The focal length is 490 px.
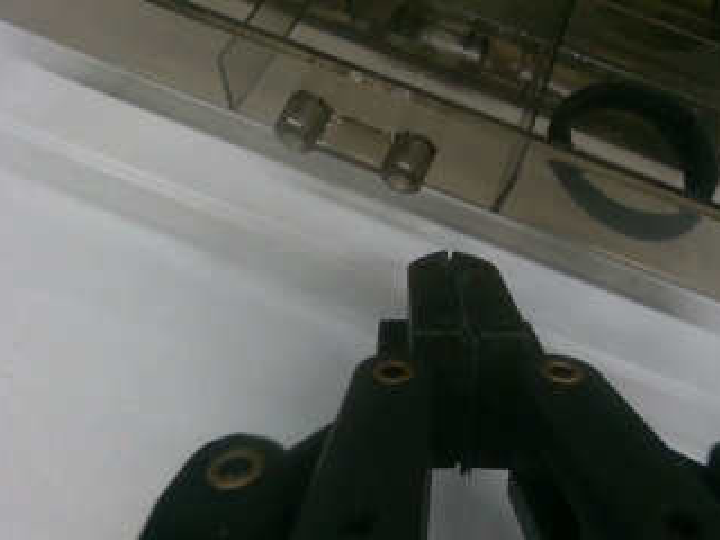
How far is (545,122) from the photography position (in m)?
0.178

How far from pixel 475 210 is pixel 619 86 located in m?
0.054

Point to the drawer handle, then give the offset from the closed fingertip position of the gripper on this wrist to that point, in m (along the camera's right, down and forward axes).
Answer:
[356, 138], offset (-0.019, -0.035, -0.003)

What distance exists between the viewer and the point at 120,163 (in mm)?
155

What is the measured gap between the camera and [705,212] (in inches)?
3.60

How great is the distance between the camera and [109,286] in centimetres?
13.7

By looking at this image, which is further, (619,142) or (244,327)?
(619,142)

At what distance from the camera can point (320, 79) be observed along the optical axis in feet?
0.339

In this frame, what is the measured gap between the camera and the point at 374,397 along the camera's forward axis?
0.065 meters

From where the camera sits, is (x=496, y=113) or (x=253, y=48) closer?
(x=253, y=48)

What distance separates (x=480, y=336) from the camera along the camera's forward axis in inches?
2.84

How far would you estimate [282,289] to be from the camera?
0.140 meters

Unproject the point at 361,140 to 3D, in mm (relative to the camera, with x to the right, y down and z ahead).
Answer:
(0, -29, 108)

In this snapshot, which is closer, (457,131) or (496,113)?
(457,131)

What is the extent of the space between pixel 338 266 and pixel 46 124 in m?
0.102

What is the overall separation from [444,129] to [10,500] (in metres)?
0.124

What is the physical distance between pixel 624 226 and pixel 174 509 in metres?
0.103

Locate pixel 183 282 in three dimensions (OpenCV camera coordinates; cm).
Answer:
(-4.8, 0.3, 13.9)
